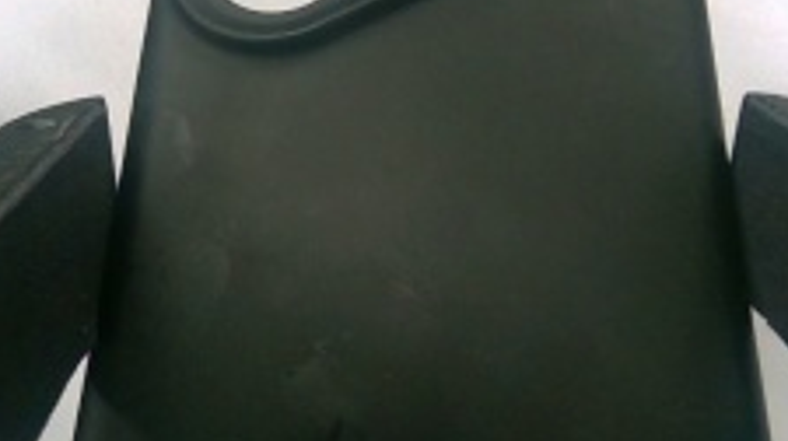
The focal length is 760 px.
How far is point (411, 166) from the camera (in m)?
0.085
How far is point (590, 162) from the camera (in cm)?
8.5
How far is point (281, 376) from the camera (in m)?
0.077
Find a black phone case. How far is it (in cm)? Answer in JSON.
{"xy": [425, 376], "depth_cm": 7.7}
